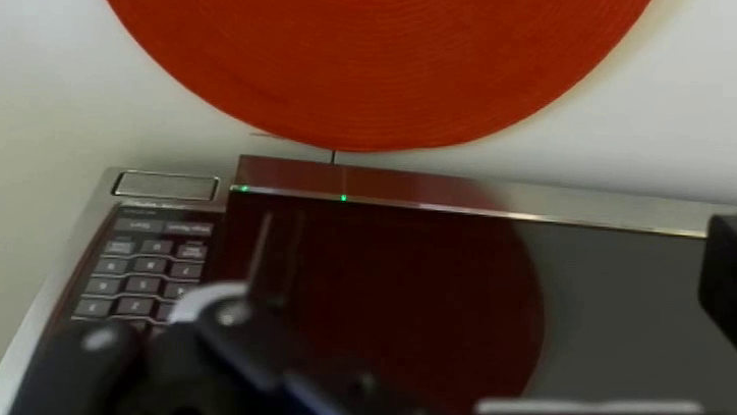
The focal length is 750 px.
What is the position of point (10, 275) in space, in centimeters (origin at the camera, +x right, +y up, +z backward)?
(-28.2, -5.3, -59.4)

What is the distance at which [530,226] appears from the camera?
496 mm

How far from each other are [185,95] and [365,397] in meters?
0.447

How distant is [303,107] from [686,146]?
11.04 inches

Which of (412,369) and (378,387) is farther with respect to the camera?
(412,369)

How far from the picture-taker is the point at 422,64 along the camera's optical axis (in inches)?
19.60

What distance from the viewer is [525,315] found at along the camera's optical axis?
429mm

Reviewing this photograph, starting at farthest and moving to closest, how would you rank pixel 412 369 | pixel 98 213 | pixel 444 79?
1. pixel 444 79
2. pixel 98 213
3. pixel 412 369

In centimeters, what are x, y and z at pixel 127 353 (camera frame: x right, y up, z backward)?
(-3.4, -2.0, -10.6)

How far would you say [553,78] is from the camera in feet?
1.662

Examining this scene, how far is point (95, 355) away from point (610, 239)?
17.40 inches

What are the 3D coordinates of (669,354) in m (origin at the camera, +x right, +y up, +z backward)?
(0.168, -0.081, -0.424)

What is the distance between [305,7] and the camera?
47.4cm

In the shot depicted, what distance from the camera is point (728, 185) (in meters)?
0.567

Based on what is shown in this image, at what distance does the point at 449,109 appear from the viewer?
0.518 m

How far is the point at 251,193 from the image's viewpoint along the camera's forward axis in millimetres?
481

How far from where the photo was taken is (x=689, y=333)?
439 millimetres

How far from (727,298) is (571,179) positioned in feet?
1.372

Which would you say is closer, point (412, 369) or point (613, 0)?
point (412, 369)

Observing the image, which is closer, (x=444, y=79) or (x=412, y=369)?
(x=412, y=369)

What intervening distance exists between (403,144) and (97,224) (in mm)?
212

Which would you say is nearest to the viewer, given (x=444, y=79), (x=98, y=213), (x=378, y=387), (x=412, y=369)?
(x=378, y=387)

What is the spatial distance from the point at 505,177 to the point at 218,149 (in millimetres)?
212
